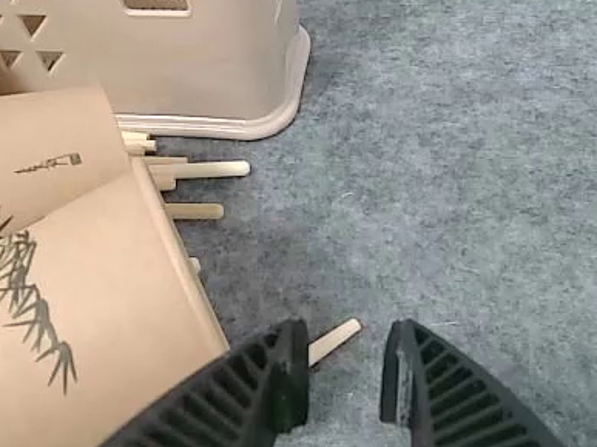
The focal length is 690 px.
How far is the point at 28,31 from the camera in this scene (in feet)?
0.83

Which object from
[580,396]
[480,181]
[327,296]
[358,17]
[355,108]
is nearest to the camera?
[580,396]

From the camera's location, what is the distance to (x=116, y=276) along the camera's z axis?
0.500 ft

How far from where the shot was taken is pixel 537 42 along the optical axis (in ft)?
0.95

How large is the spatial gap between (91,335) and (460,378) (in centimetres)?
7.7

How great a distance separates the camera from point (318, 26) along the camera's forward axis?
1.027 feet

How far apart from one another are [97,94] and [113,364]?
84 millimetres

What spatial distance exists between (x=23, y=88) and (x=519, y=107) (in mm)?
191

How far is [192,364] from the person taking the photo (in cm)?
15.0

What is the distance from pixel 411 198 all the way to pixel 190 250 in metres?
0.08

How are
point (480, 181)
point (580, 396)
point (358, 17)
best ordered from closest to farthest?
point (580, 396) < point (480, 181) < point (358, 17)

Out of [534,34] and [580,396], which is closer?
[580,396]

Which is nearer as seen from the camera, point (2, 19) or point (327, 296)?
point (327, 296)

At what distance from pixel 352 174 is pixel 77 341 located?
0.13 metres

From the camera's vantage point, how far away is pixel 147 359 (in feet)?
0.49

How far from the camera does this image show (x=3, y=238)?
0.587 feet

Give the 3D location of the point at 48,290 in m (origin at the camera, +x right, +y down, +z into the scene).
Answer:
(-0.052, 0.014, 0.152)

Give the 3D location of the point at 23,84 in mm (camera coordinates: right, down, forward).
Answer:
(-103, -53, 272)

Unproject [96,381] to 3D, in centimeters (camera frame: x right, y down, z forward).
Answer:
(-4.1, 3.2, 14.6)

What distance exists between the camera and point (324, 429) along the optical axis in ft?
0.65

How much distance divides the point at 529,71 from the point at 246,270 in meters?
0.14

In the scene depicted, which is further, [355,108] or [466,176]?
[355,108]

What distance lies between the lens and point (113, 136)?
190mm
